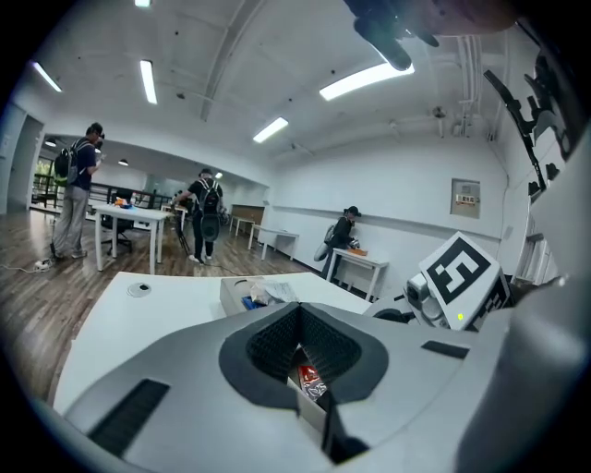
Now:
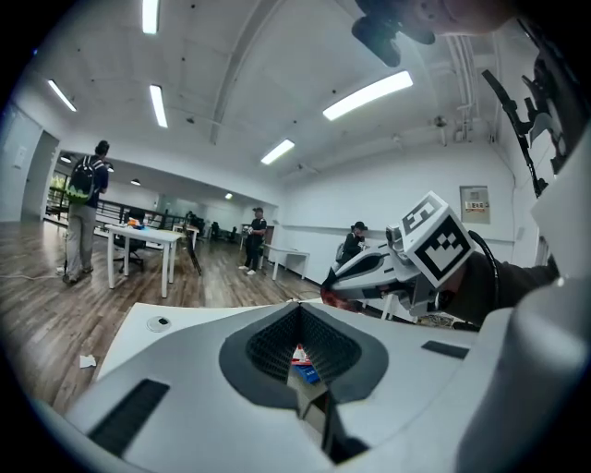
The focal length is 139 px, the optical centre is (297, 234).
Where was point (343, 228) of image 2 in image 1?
[335, 211]
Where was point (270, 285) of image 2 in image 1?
[258, 265]
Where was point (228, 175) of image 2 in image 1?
[219, 154]
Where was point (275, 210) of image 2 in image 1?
[266, 190]
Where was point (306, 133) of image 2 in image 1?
[301, 112]
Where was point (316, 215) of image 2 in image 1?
[307, 197]
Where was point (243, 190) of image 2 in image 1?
[234, 170]
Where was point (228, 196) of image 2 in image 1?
[218, 175]
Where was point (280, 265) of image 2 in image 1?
[269, 246]
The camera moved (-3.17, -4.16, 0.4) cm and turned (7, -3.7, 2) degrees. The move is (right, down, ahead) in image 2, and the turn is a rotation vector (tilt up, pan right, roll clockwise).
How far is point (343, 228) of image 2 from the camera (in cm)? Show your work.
Same point in image 1: (335, 211)
Lens distortion: small
With the camera's turn undone = (335, 211) rotated by (-7, 3.7, -2) degrees = (344, 226)
Shift in y = 226 - 228 = -2 px, too small to triangulate
Depth by eye ≈ 293.3 cm
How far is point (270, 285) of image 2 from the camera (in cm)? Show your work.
Same point in image 1: (258, 265)
Lens distortion: small
With the camera's turn undone = (258, 265) rotated by (-7, 3.7, -2) degrees = (268, 284)
Shift in x = 268 - 270 = -2 px, too small to triangulate
Depth by eye ≈ 272.7 cm
